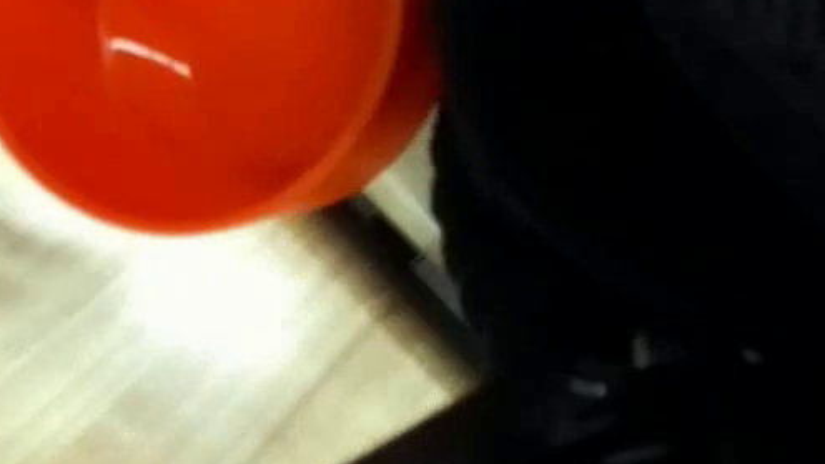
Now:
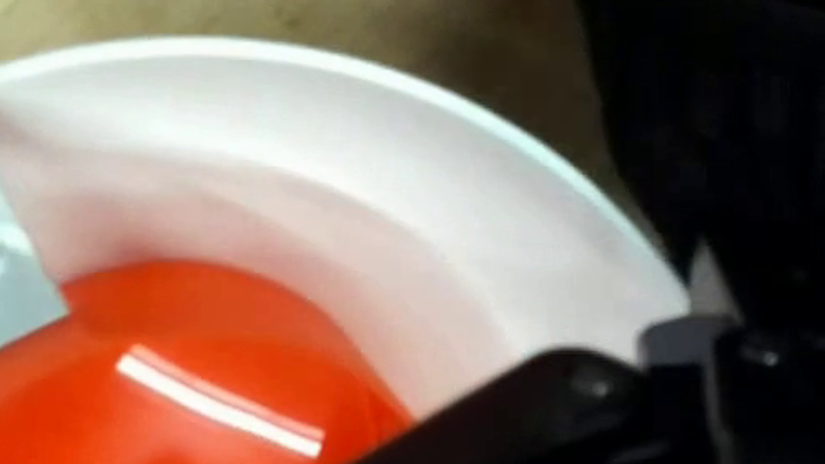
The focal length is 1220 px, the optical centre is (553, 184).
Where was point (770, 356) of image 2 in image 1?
on the gripper
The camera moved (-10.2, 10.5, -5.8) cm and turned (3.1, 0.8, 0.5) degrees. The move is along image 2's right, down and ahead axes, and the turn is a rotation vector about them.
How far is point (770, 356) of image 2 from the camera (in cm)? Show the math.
In image 1: it moves with the camera, so can't triangulate
Estimated depth ≈ 12.9 cm
